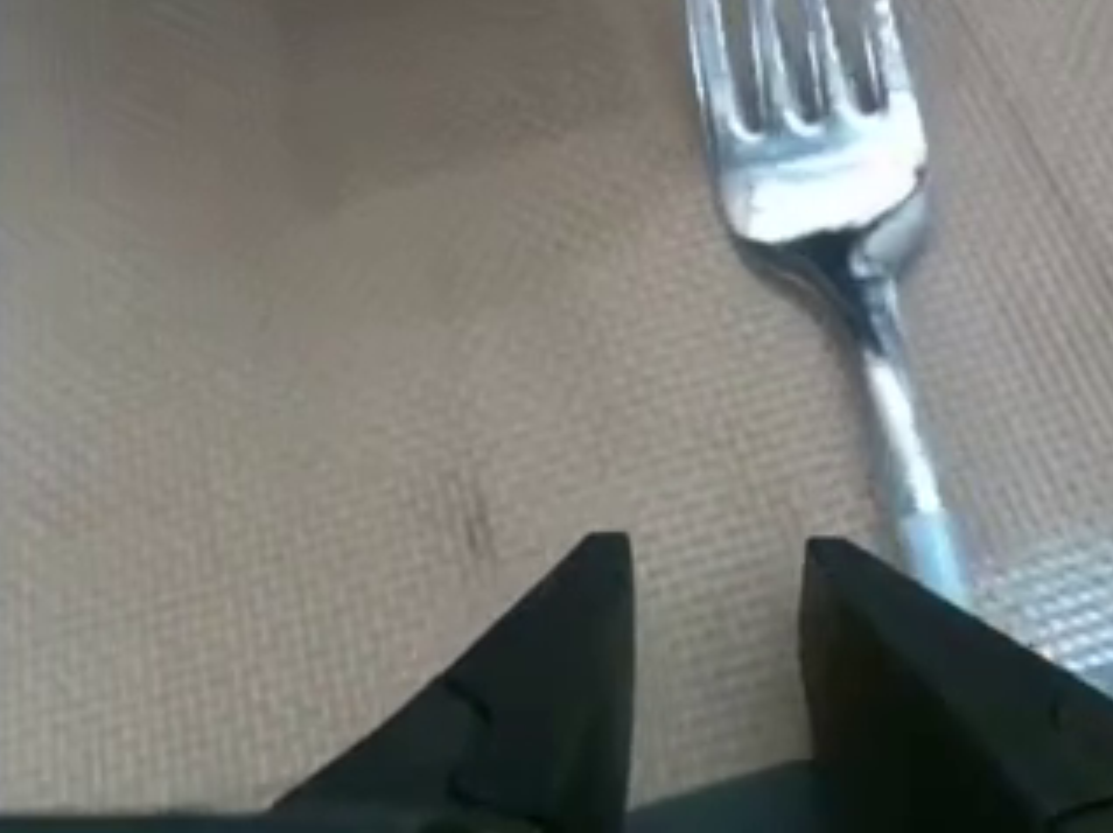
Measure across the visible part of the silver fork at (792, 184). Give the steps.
True size: about 2.4 cm
Edge pixels: (719, 197), (922, 163)
Size in the image = sqrt((922 - 719)^2 + (197 - 163)^2) = 206 px
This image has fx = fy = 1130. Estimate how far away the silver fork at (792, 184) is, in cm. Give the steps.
Distance from the camera = focal length * true size / size in the image = 1130 * 2.4 / 206 = 13.2 cm
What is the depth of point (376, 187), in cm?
14.9
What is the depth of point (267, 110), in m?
0.16
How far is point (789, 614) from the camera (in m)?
0.12
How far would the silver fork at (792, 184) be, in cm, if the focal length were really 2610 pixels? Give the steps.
Distance from the camera = focal length * true size / size in the image = 2610 * 2.4 / 206 = 30.4 cm
